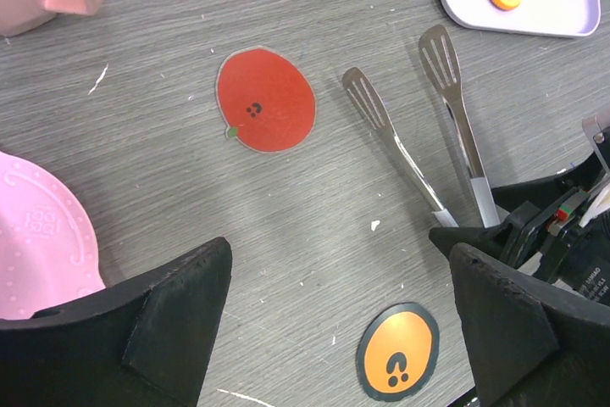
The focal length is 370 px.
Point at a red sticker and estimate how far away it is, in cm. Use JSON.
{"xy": [267, 100], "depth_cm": 30.2}
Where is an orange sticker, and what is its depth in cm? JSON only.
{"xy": [398, 350], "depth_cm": 33.4}
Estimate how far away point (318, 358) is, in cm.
31.0
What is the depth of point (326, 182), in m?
0.318
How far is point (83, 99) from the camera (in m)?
0.257
